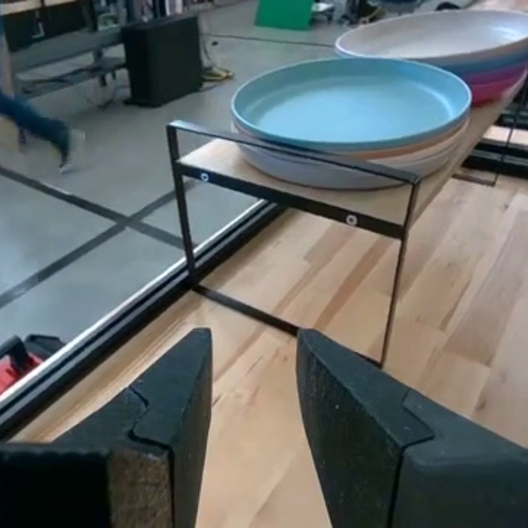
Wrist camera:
[INFO] end-effector offset to the pale blue plate seen at [349, 100]: Right: 10.5 centimetres, up: 5.2 centimetres, forward: 34.6 centimetres.
